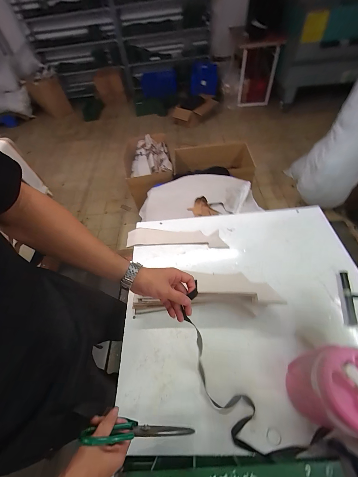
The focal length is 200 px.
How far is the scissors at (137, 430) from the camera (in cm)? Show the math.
Edge pixels: (80, 443), (191, 428)
Physical size across the line of sight ~ 22.4 cm
Size in the image = sqrt((191 - 80)**2 + (443 - 428)**2) = 112 px
Distance from the camera = focal length * physical size / size in the image = 200 * 22.4 / 112 = 40.0 cm
